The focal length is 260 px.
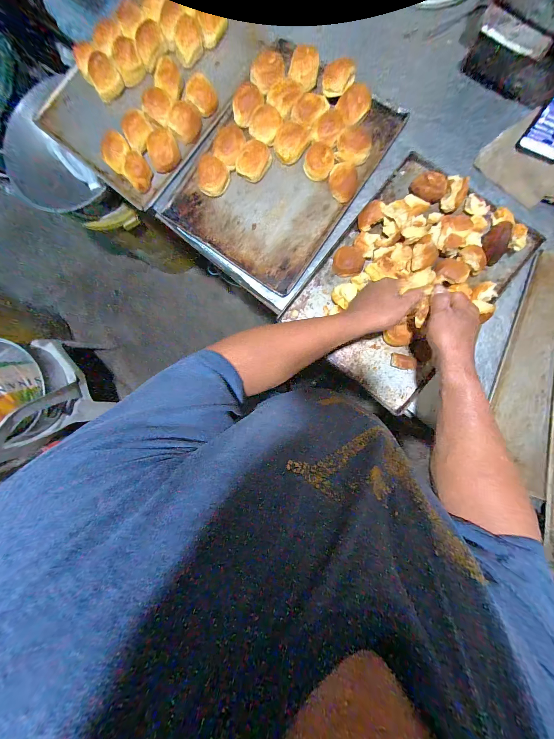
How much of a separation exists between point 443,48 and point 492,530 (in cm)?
87.3

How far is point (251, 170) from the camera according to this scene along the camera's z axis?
53.0 centimetres

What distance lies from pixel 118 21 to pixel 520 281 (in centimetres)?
95.9

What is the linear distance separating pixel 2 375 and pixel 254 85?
1.168 m

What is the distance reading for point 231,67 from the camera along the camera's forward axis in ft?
1.944

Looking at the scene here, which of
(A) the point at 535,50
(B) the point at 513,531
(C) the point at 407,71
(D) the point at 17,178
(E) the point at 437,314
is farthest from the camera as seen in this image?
(D) the point at 17,178

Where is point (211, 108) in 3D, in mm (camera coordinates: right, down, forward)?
(-141, -561, 557)

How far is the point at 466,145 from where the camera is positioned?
0.527m

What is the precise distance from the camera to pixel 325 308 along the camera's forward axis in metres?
0.538

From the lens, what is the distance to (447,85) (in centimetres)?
53.3

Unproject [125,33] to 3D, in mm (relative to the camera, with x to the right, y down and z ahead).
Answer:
(-307, -682, 526)

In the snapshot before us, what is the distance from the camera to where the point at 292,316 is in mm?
550

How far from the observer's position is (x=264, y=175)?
0.544m

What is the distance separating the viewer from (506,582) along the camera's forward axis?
0.243 m

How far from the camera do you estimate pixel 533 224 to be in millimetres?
520

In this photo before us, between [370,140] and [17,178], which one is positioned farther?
[17,178]

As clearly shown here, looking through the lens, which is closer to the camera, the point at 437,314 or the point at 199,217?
the point at 437,314

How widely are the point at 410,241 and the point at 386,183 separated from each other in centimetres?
14.6

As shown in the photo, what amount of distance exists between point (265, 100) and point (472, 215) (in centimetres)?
47.4

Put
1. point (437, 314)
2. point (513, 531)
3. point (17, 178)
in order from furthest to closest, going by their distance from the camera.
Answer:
point (17, 178)
point (437, 314)
point (513, 531)

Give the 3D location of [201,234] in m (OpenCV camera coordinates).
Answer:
(-0.162, -0.290, 0.557)

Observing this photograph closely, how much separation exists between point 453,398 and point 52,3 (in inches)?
48.98
